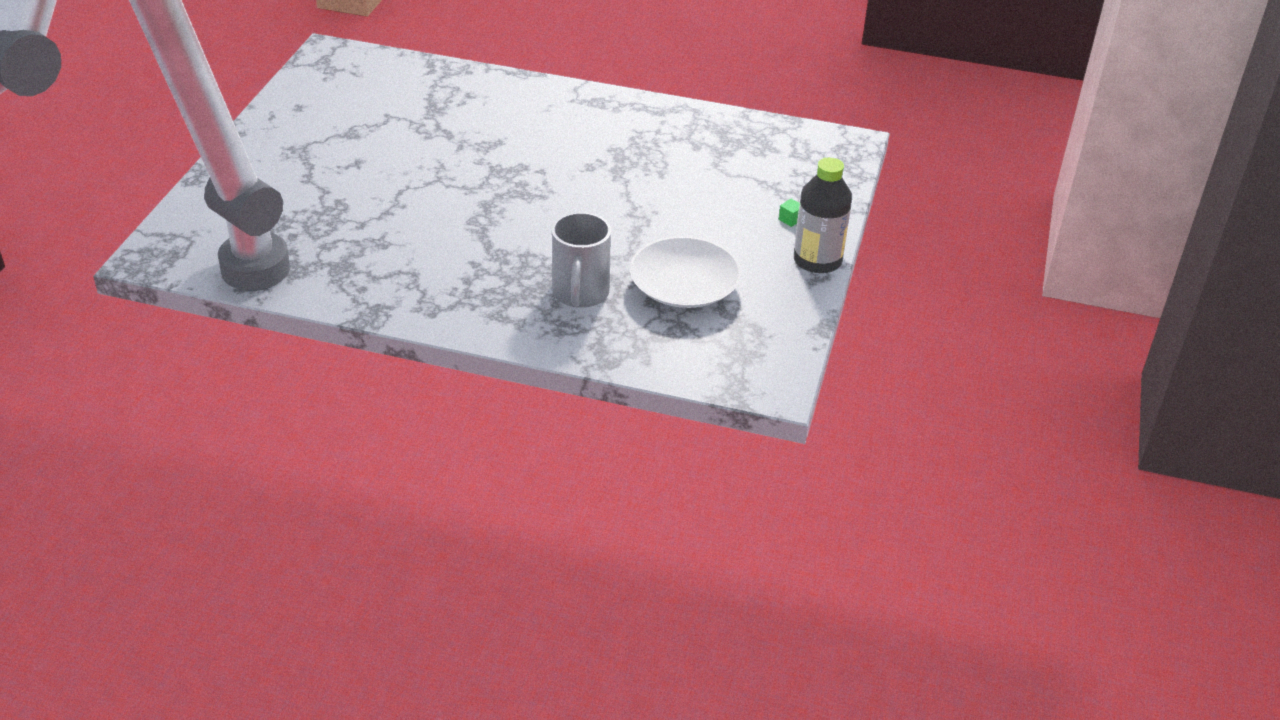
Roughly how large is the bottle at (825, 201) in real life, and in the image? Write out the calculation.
True size ~ 14.2 cm
Opposite edges: (815, 272), (832, 157)
Apparent size = sqrt((832 - 815)**2 + (272 - 157)**2) = 116 px
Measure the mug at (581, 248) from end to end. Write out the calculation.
True size ~ 10.9 cm
Opposite edges: (581, 212), (581, 307)
Apparent size = 307 - 212 = 95 px
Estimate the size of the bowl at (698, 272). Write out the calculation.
True size ~ 12.9 cm
Opposite edges: (630, 272), (740, 272)
Apparent size = 740 - 630 = 110 px
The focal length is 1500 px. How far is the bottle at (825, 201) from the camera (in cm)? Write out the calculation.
Distance from the camera = focal length * true size / apparent size = 1500 * 14.2 / 116 = 183.6 cm
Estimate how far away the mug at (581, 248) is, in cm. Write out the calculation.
Distance from the camera = focal length * true size / apparent size = 1500 * 10.9 / 95 = 172.1 cm
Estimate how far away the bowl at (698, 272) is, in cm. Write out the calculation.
Distance from the camera = focal length * true size / apparent size = 1500 * 12.9 / 110 = 175.9 cm
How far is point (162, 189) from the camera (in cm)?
336.9
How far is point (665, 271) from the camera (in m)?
1.77
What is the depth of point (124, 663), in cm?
239.3
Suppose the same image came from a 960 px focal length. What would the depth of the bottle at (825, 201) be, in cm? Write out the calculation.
Distance from the camera = focal length * true size / apparent size = 960 * 14.2 / 116 = 117.5 cm
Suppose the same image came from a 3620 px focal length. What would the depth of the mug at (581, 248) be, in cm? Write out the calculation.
Distance from the camera = focal length * true size / apparent size = 3620 * 10.9 / 95 = 415.3 cm
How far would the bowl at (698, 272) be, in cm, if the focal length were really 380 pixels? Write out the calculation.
Distance from the camera = focal length * true size / apparent size = 380 * 12.9 / 110 = 44.6 cm
